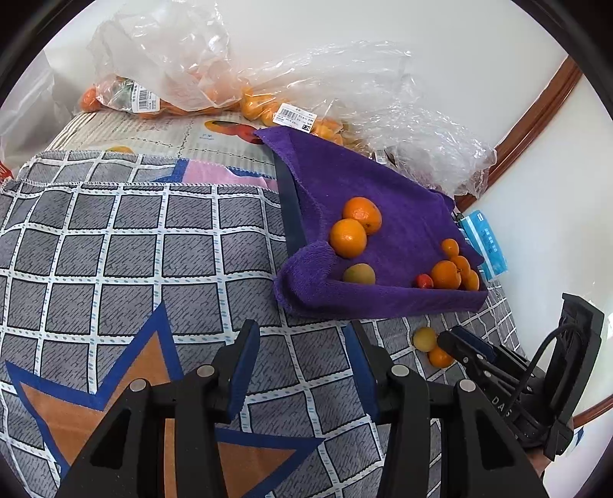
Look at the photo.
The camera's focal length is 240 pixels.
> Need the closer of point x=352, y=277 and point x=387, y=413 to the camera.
Point x=387, y=413
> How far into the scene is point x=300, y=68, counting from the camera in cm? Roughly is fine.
Roughly 25 cm
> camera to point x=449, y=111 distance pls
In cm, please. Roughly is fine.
Roughly 39 cm
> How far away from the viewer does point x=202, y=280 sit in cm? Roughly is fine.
Roughly 14 cm
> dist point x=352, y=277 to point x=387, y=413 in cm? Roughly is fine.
Roughly 12 cm
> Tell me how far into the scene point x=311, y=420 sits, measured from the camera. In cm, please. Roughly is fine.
Roughly 12 cm
